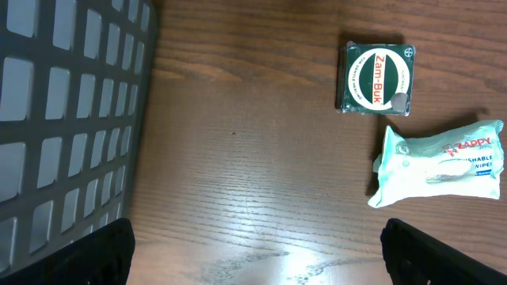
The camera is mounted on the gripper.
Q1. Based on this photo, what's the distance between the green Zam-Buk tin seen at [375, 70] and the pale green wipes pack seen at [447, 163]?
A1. 0.104 m.

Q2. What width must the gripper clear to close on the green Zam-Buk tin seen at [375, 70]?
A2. 0.065 m.

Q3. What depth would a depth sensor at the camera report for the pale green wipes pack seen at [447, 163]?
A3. 0.225 m.

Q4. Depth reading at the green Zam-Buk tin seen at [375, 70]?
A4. 0.233 m.

